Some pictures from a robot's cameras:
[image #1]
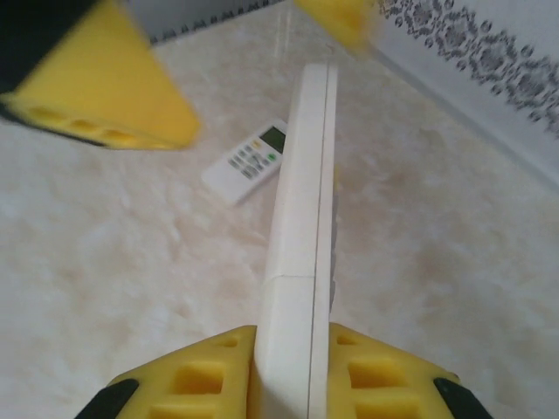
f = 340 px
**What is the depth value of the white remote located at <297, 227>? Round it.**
9cm

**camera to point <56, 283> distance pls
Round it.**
32cm

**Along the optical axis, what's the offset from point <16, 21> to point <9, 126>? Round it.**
30cm

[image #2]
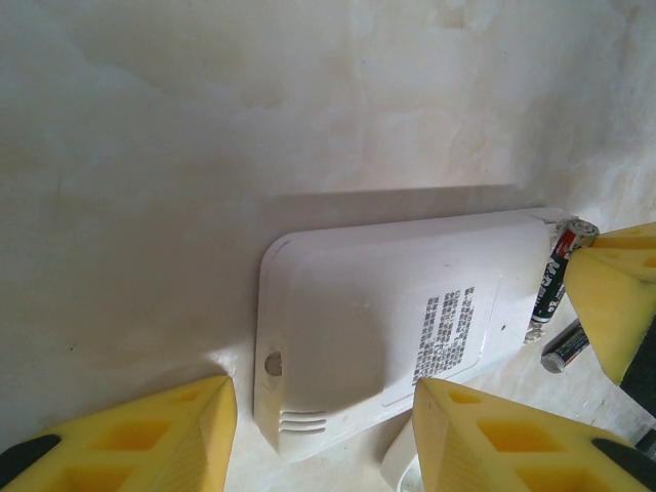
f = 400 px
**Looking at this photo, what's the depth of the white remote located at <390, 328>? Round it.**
9cm

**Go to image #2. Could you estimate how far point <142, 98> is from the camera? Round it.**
7cm

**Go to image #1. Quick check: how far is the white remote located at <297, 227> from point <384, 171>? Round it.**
37cm

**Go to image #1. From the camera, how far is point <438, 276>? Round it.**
36cm

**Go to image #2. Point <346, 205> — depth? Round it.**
10cm

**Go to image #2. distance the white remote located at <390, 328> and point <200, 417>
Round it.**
4cm

